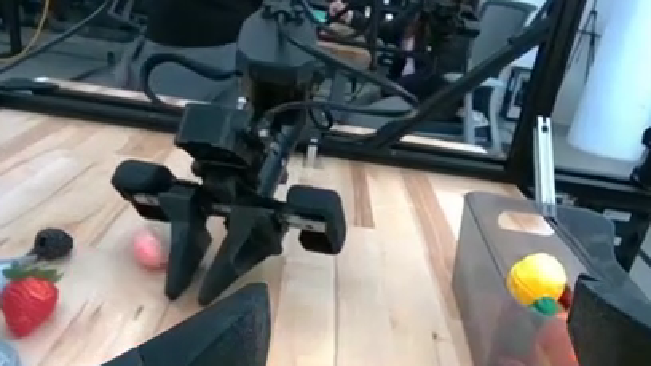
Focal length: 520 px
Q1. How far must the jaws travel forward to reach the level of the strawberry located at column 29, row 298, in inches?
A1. Around 7.5 in to go.

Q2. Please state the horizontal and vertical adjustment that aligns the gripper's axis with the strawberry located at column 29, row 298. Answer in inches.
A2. You'd move 9.0 in to the left and 4.2 in down.

